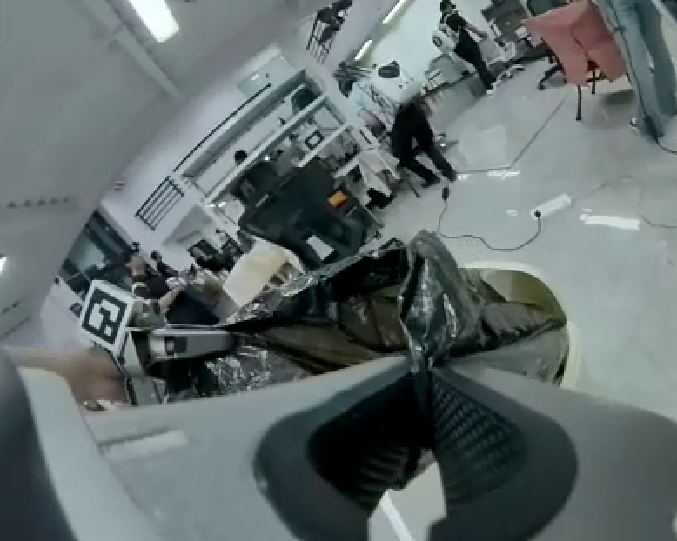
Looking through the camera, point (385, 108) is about 1.9 metres away.
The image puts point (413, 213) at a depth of 2.4 metres.
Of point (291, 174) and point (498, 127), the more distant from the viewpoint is point (498, 127).
